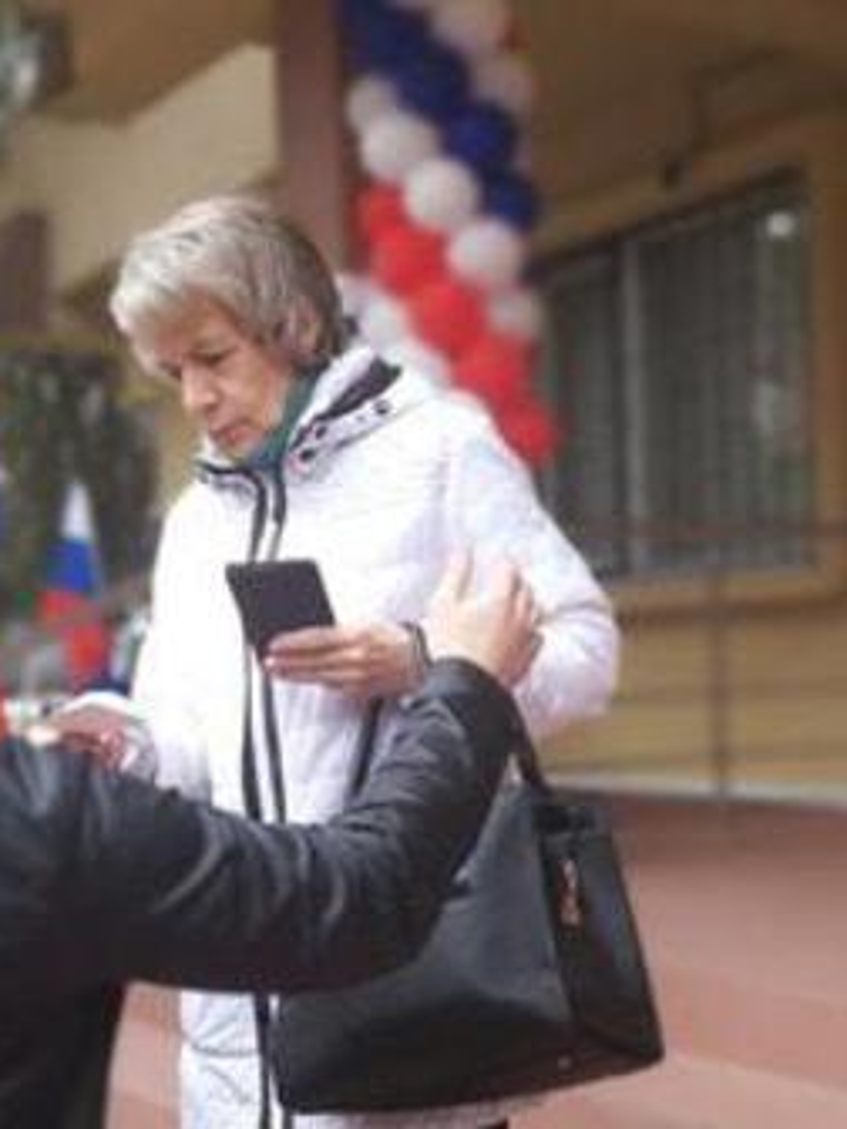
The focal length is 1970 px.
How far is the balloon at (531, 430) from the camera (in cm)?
510.2
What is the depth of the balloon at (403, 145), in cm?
500.0
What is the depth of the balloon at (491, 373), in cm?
506.6
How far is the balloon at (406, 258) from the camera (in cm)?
498.4
